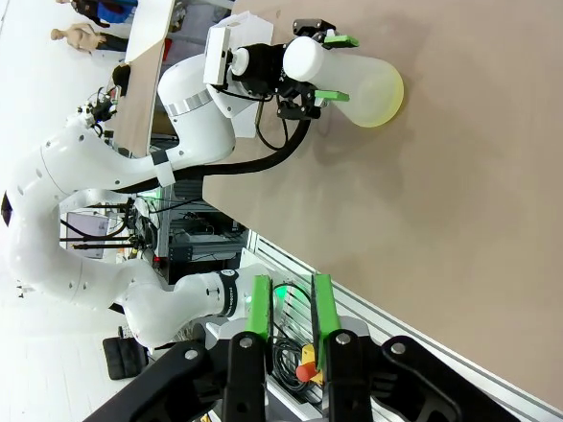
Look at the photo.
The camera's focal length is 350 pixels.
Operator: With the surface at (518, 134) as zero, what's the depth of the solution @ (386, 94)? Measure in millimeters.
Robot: 114 mm.
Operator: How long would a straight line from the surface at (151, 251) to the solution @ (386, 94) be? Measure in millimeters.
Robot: 1734 mm.
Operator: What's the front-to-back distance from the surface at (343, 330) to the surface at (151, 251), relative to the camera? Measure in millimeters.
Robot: 1773 mm.
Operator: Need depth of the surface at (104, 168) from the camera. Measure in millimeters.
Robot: 483 mm.
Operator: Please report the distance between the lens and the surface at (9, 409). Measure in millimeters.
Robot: 1827 mm.
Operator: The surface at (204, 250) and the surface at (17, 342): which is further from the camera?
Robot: The surface at (17, 342).
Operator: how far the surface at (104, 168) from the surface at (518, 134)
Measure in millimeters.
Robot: 563 mm.
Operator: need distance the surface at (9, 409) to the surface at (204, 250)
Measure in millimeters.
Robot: 2199 mm.
